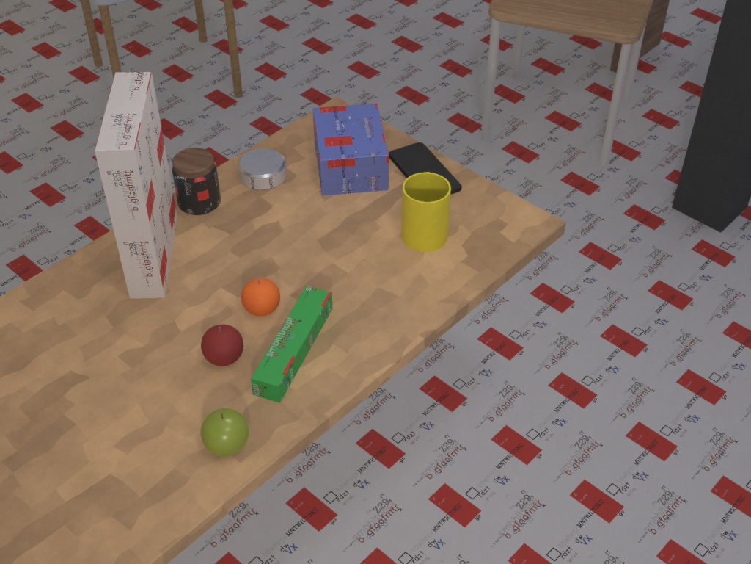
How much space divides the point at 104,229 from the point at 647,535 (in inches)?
67.11

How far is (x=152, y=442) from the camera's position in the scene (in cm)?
143.3

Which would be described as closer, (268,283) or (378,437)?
(268,283)

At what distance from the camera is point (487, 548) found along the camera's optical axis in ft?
7.290

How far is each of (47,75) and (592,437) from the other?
7.382 ft

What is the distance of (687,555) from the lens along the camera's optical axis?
7.253 ft

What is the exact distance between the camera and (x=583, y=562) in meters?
2.199

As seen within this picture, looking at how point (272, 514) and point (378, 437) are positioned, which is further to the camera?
point (378, 437)

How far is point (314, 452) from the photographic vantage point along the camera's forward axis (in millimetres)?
2404

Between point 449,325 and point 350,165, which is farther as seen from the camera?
point 350,165

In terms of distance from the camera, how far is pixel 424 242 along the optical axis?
1.696 m

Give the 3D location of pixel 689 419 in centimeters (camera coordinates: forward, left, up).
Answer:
(247.2, -75.7, -33.1)

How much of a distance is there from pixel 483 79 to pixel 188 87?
1.006 meters

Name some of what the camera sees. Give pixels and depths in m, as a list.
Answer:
- mug [425,217]: 1.657 m

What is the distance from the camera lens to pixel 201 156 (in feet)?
5.702

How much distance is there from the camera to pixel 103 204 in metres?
3.040

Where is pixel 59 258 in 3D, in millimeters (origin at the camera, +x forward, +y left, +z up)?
(2875, 885, 67)

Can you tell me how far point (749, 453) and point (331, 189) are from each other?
1.257 meters
